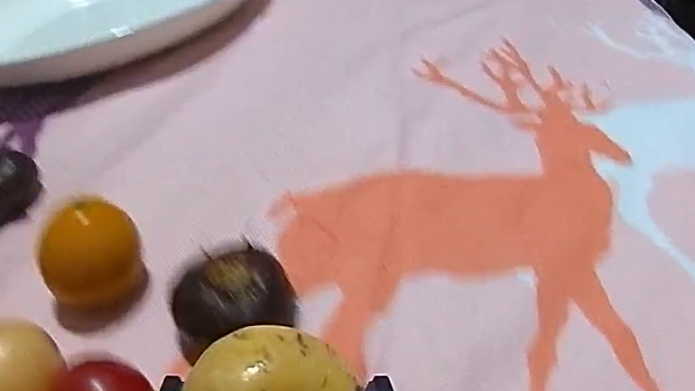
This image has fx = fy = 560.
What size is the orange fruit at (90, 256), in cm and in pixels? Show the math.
True span ~ 4.0 cm
Edge pixels: (74, 197), (105, 311)
Span in the image = sqrt((105 - 74)**2 + (311 - 197)**2) = 118 px
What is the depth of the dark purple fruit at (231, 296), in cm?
17.0
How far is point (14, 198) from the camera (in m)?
0.230
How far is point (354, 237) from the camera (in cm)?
20.1
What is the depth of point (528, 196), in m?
0.206
